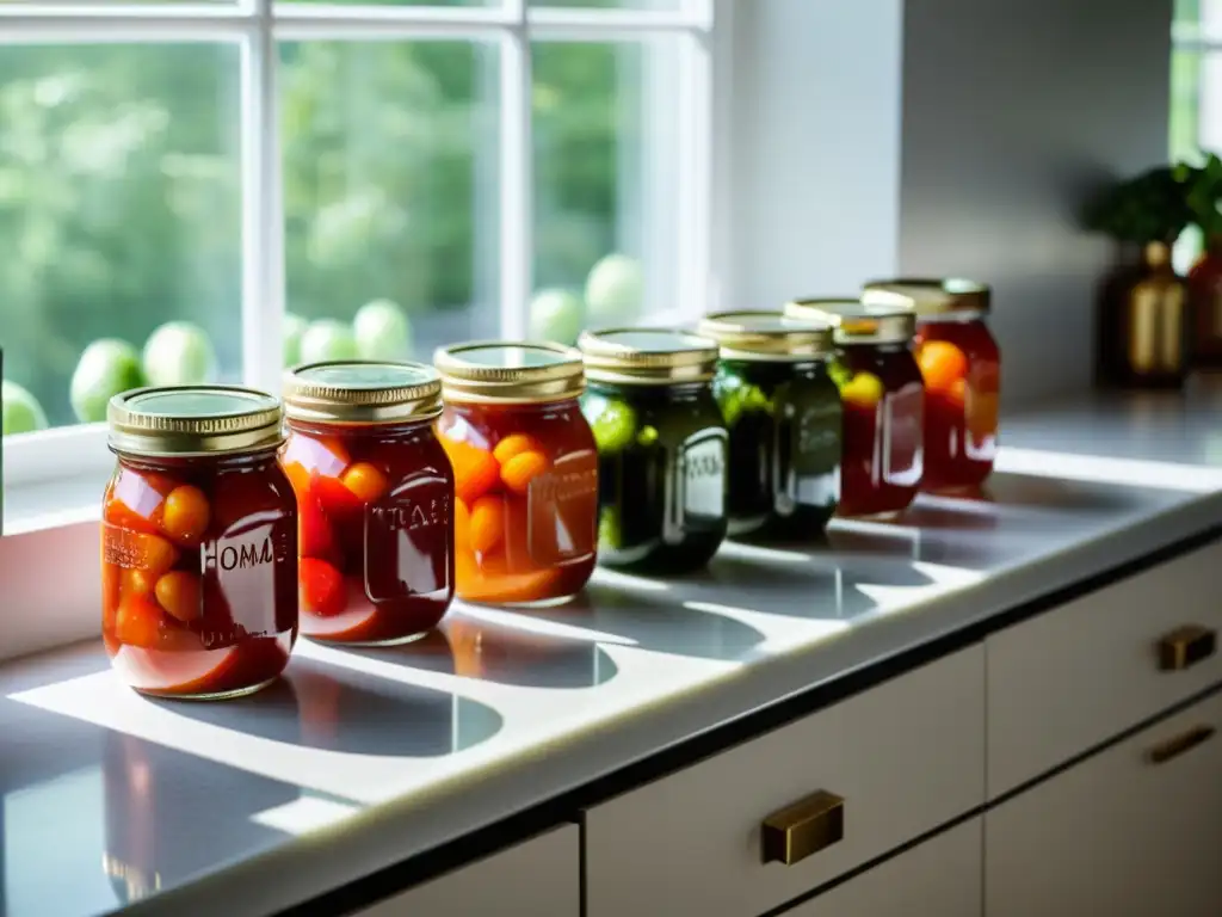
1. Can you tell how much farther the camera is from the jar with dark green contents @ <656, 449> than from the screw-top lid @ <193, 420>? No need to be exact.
around 0.2 m
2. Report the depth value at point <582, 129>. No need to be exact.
around 1.8 m
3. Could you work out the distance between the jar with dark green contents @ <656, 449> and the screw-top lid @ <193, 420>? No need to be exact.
around 0.3 m
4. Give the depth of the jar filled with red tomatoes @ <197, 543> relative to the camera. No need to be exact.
around 1.2 m
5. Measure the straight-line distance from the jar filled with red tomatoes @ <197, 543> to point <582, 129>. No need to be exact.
around 0.7 m
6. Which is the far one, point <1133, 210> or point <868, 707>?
point <1133, 210>
